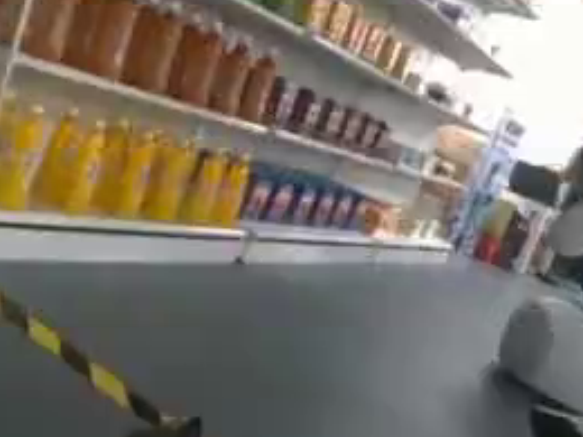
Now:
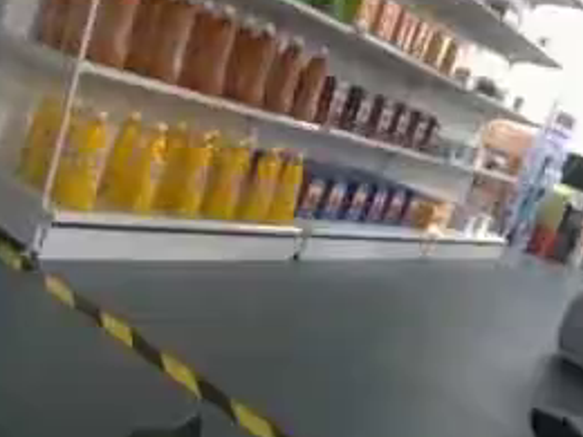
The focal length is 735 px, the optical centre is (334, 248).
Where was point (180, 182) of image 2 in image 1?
[119, 182]
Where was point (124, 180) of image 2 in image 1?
[59, 178]
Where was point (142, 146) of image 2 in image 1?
[79, 144]
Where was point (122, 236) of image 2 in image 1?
[55, 236]
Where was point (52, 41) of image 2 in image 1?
out of view
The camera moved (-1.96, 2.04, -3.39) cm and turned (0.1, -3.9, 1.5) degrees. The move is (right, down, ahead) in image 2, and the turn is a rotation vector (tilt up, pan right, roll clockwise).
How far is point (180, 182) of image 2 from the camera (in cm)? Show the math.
In image 1: (119, 182)
Lens distortion: small
Without the rotation = (119, 182) rotated by (-0.1, 3.9, -1.5) degrees = (171, 189)
Shift in x = 171 - 180 = -9 px, too small to triangulate
Depth by eye ~ 208.0 cm
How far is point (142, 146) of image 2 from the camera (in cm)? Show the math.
In image 1: (79, 144)
Lens distortion: small
Without the rotation = (79, 144) rotated by (-0.1, 3.9, -1.5) degrees = (131, 153)
Shift in x = 131 - 142 = -11 px
Pixels from centre = 131 - 334 = -203 px
Depth = (focal length * move right - pixels from centre * move ahead) / shift = (735 * (-1.96) - (-203) * (-3.39)) / (-11) = (-1440.6 - 688.17) / (-11) = -2128.77 / (-11) = 193.5 cm
